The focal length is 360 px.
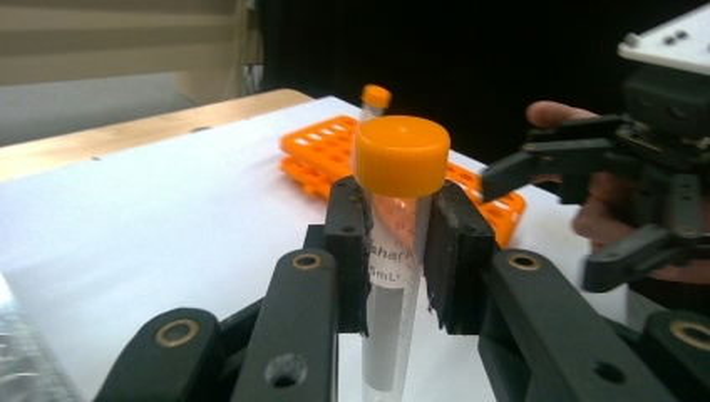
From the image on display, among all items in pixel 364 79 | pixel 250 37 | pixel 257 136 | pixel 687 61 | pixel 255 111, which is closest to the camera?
pixel 687 61

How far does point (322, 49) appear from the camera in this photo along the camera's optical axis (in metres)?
1.407

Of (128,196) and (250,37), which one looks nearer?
(128,196)

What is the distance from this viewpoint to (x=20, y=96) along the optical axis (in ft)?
5.827

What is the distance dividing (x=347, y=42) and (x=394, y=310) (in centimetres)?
136.1

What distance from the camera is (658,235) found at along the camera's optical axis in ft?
0.547

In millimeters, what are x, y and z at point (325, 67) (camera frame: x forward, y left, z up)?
(1429, 114, 524)

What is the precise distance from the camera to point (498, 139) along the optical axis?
3.603 feet

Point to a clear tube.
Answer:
(394, 277)

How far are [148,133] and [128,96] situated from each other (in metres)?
1.887

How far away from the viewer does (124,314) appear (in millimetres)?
238

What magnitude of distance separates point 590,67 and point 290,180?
88.4cm

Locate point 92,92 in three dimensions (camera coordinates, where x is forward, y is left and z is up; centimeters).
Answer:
(195.5, 142.0, 58.6)

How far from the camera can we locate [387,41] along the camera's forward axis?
1.226m

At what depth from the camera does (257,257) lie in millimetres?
304

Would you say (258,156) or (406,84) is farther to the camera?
(406,84)

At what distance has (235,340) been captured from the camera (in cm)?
6.9

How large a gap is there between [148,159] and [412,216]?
0.380 m
